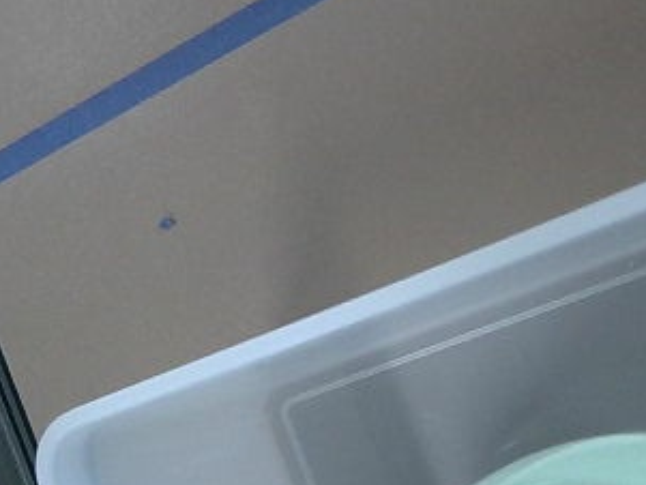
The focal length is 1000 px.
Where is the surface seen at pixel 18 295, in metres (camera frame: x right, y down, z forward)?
(-0.106, 0.018, 0.343)

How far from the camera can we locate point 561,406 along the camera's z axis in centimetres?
27.9

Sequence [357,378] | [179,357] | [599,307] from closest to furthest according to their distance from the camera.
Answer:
[599,307] → [357,378] → [179,357]

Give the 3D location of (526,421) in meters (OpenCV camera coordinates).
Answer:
(0.058, 0.051, 0.282)

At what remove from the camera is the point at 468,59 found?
28.9 cm

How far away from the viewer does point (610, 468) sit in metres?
0.273

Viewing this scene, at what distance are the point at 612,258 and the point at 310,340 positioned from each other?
0.361 feet

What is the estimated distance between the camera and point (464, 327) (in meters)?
0.288

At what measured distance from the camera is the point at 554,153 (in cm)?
28.0

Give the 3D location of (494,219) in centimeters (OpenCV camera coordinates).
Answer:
(4.8, -0.6, 28.6)

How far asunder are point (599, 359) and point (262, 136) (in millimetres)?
120

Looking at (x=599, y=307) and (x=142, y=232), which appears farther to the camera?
(x=142, y=232)

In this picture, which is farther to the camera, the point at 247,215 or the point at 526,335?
the point at 247,215

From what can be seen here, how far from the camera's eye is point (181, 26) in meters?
0.320

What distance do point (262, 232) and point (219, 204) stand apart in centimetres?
1.7

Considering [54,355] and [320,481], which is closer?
[320,481]

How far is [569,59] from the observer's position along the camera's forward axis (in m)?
0.279

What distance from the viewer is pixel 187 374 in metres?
0.207

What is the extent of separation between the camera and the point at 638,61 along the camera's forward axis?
0.273 meters

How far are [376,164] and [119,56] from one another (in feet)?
0.310

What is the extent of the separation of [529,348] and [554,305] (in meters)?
0.014

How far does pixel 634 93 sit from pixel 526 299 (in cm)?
6.1

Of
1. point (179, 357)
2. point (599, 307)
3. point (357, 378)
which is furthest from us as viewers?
point (179, 357)
